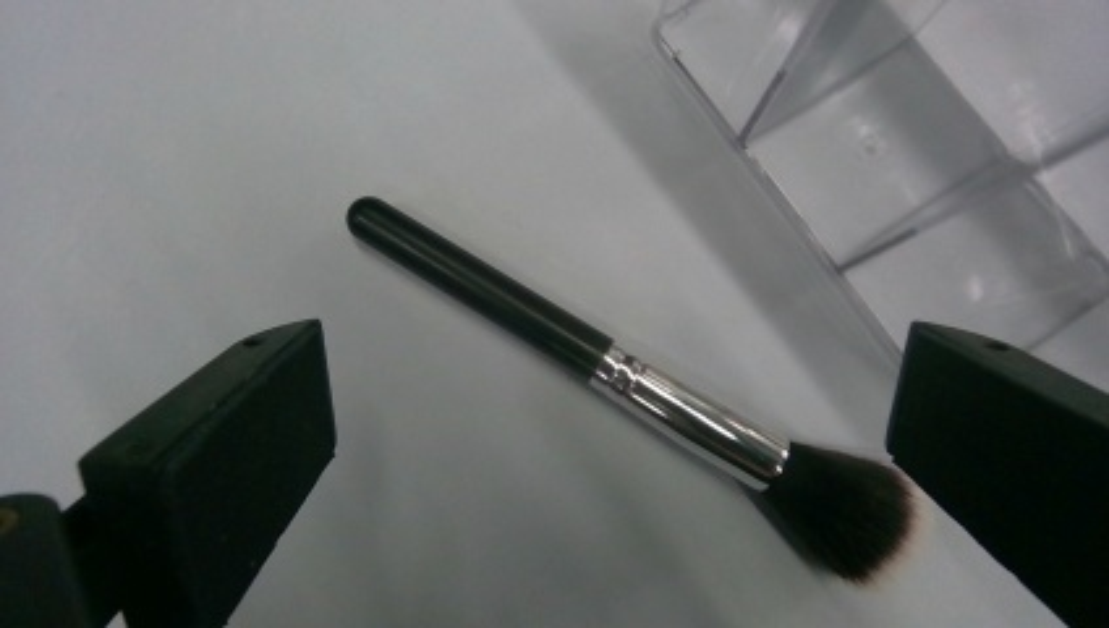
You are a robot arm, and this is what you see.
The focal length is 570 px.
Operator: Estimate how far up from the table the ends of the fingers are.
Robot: 3 centimetres.
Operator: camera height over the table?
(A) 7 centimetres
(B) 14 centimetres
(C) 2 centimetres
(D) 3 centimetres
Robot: B
